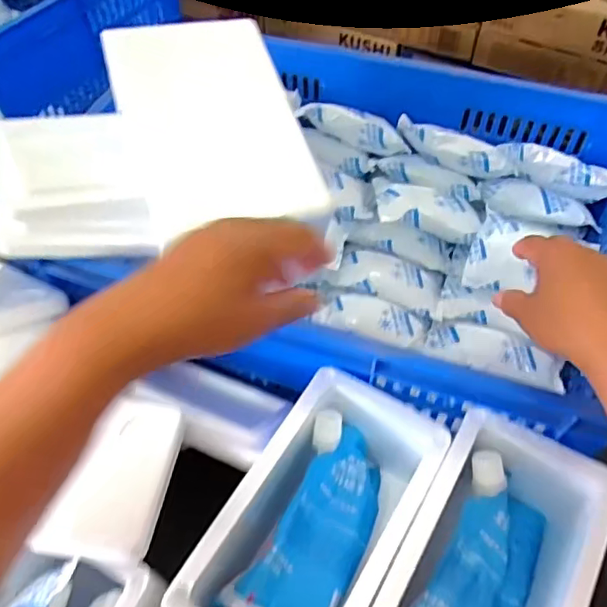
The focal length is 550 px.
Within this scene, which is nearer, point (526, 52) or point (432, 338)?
point (432, 338)

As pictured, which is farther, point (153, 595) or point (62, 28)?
point (62, 28)

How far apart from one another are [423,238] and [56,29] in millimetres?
603

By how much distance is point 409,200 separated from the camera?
63.9 centimetres

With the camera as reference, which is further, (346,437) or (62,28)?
(62,28)

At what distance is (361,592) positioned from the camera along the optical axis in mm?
388

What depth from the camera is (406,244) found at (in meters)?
0.663

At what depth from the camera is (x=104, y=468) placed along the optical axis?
410mm

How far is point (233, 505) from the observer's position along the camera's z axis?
41.9cm

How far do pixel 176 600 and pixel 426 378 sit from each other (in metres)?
0.252

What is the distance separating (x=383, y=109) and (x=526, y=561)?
0.547 meters

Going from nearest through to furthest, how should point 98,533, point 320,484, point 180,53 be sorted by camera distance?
point 98,533, point 320,484, point 180,53

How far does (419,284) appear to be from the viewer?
637 millimetres

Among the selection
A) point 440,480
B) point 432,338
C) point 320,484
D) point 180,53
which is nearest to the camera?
point 440,480

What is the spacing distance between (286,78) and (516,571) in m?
0.612

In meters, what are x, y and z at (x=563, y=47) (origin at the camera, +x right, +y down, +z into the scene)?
(0.369, -0.363, 0.784)

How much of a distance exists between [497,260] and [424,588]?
34.6cm

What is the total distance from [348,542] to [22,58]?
0.765m

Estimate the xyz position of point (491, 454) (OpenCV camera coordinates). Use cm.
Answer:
(15.4, 12.5, 45.4)

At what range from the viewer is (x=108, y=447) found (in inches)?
16.81

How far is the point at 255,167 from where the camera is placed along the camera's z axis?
19.99 inches

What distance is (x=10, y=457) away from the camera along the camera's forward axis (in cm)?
26.1

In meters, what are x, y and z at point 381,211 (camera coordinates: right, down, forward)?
(0.090, -0.106, 0.639)
